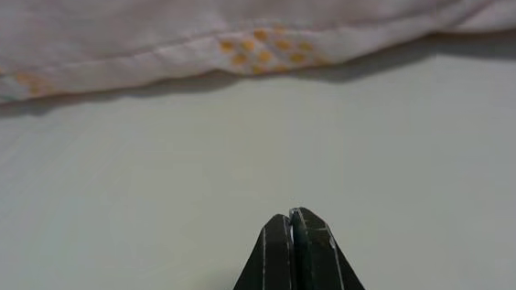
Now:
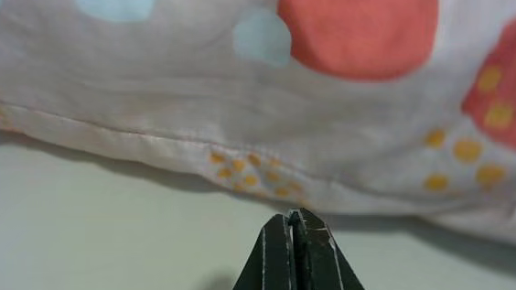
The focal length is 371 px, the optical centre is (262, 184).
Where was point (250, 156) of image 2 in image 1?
[255, 33]
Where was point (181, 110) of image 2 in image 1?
[176, 10]
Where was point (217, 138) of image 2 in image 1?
[219, 26]
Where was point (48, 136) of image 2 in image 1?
[82, 86]
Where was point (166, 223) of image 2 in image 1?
[206, 126]
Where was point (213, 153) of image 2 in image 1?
[221, 42]
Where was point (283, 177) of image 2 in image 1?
[292, 40]
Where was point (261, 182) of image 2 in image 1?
[274, 55]
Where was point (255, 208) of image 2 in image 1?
[278, 85]
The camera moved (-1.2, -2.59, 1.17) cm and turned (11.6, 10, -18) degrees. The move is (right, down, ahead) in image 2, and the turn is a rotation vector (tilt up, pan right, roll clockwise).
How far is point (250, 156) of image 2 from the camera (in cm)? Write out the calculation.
Same point in image 1: (255, 33)
Lens distortion: small
With the camera's turn undone = (255, 33) rotated by (-11.6, -10, 18) degrees = (226, 108)
Shift in y = 108 − 156 = -48 px
Pixels from centre = 108 − 184 = -76 px
Depth = (focal length × move down − pixels from centre × move ahead) ÷ shift = (371 × (-2.59) − (-76) × 1.17) ÷ (-48) = (-960.89 − (-88.92)) ÷ (-48) = -871.97 ÷ (-48) = 18.2 cm
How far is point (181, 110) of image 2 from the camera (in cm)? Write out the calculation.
Same point in image 1: (176, 10)
Lens distortion: small
With the camera's turn undone = (176, 10) rotated by (-11.6, -10, 18) degrees = (161, 62)
Shift in y = 62 − 110 = -48 px
Pixels from centre = 62 − 184 = -122 px
Depth = (focal length × move down − pixels from centre × move ahead) ÷ shift = (371 × (-2.59) − (-122) × 1.17) ÷ (-48) = (-960.89 − (-142.74)) ÷ (-48) = -818.15 ÷ (-48) = 17.0 cm
